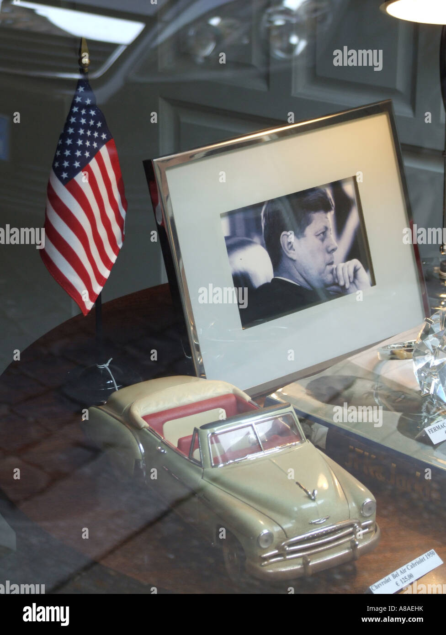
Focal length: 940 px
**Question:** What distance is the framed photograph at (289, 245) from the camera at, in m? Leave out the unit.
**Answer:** 0.966

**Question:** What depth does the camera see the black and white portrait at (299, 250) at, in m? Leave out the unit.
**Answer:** 0.974

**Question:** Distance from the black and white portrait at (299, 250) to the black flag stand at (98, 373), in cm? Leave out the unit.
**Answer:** 24.0

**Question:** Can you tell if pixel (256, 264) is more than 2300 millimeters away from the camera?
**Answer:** no

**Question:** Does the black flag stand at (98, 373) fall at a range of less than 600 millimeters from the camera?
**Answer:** no

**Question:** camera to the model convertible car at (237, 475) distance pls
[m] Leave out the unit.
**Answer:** 0.721

